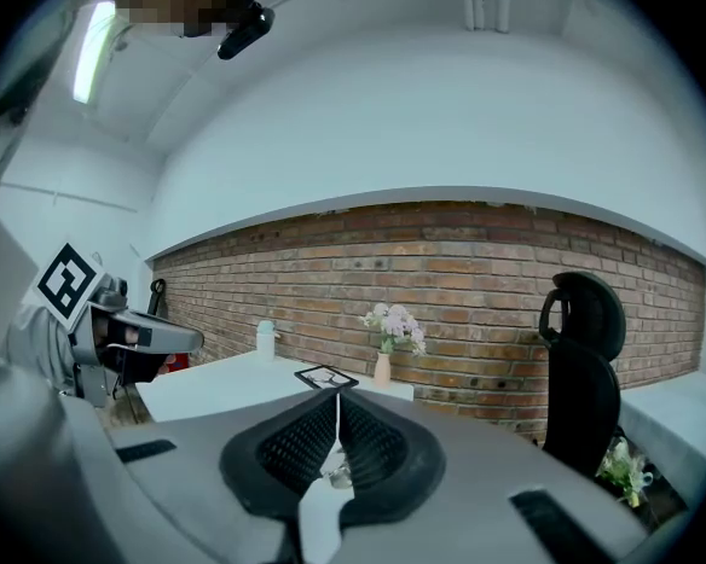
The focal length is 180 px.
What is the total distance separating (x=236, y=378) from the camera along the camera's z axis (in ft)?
1.73

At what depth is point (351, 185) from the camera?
1.965ft

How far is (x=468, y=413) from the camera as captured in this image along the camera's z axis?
0.52 metres

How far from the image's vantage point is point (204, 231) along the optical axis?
2.971 feet

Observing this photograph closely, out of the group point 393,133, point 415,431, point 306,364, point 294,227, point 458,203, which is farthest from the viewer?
point 294,227

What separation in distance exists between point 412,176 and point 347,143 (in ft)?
0.96

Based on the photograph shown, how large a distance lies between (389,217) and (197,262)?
1.43 metres

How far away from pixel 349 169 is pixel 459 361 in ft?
2.56

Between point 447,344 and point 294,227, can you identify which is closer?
point 447,344

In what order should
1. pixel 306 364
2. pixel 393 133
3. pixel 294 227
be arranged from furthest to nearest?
pixel 294 227 > pixel 306 364 > pixel 393 133

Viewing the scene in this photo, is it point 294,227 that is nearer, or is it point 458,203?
point 458,203

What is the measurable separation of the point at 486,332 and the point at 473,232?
0.35 meters

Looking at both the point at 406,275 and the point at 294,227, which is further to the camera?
the point at 294,227

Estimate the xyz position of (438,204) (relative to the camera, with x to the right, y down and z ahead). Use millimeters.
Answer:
(321, -292, 635)

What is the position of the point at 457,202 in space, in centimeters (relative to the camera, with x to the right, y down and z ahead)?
(39.0, -29.9, 61.0)

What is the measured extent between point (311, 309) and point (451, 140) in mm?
830

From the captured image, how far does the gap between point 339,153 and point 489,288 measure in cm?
72.3

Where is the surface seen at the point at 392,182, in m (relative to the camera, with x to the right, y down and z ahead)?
(0.129, -0.322, 0.553)

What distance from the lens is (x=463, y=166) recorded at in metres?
0.48

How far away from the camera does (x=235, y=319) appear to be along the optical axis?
0.94 metres

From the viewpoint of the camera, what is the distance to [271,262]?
0.88 m

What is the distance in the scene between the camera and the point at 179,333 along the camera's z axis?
0.477 ft

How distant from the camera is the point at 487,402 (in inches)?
19.79
